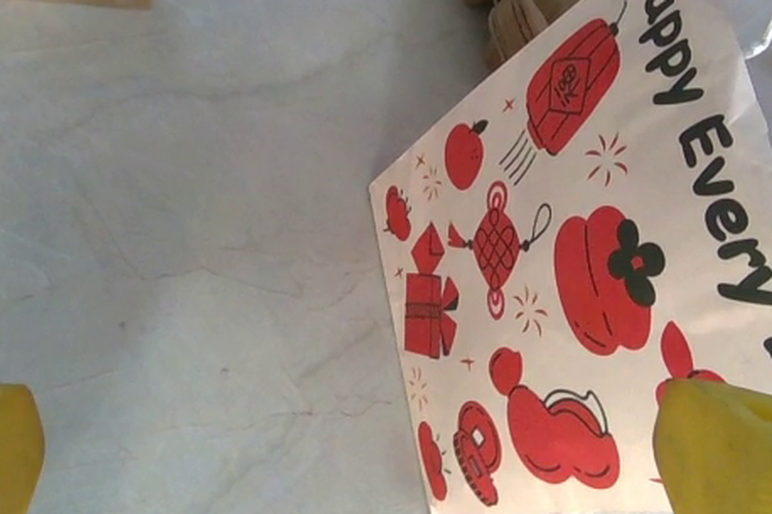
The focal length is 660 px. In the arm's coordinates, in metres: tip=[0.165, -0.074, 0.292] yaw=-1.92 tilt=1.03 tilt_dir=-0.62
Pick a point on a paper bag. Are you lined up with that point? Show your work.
Paper bag: at (595, 236)
Spot straight below the gripper: (103, 508)
Gap right in the image ≈ 0.148 m
Gap up in the image ≈ 0.088 m
Image right, in the arm's axes = (cos(yaw), sin(yaw)) = (cos(-1.92), sin(-1.92)) = (-0.342, -0.940)
Image up, in the arm's axes = (-sin(yaw), cos(yaw)) = (0.940, -0.342)
Move = gap right × image right + gap up × image up = 0.148 × (-0.342, -0.940) + 0.088 × (0.940, -0.342) = (0.032, -0.169) m
New position = tip + move = (0.165, -0.074) + (0.032, -0.169) = (0.197, -0.243) m
Length of the move = √(0.032² + (-0.169)²) = 0.172 m
Lined up (within 0.02 m)? 0.172 ≥ 0.02, so no
